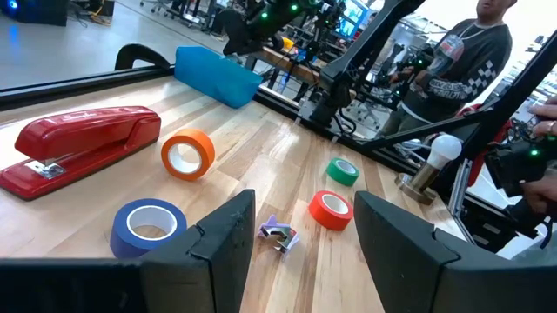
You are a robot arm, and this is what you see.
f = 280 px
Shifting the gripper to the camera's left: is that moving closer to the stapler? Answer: yes
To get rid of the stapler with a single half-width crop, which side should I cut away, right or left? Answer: left
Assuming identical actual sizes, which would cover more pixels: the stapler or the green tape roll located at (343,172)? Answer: the stapler
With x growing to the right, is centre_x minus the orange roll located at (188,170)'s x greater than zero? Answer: yes
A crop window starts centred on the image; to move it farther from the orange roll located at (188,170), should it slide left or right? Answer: right
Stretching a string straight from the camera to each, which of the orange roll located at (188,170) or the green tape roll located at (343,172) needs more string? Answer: the green tape roll
